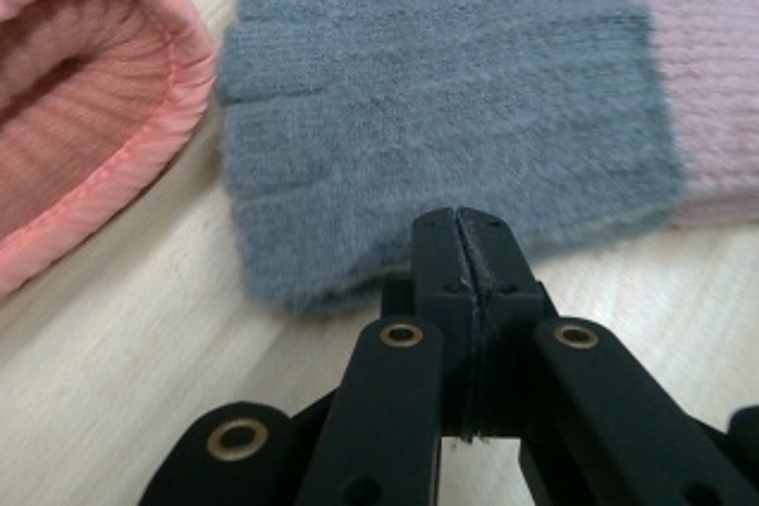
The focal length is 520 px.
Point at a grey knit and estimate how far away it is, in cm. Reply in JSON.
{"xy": [440, 82], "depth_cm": 12.0}
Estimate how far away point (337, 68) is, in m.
0.127
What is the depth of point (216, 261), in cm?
12.2
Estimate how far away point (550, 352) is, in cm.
6.7
